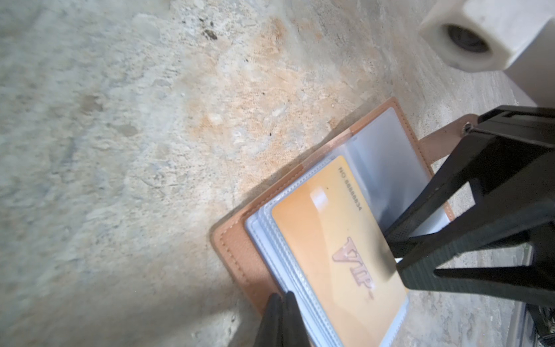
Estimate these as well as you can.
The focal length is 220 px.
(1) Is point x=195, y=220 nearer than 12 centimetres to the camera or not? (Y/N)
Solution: Y
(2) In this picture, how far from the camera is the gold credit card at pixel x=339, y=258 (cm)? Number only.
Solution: 10.7
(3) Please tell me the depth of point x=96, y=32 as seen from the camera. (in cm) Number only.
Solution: 8.6
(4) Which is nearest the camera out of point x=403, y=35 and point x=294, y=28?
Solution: point x=294, y=28
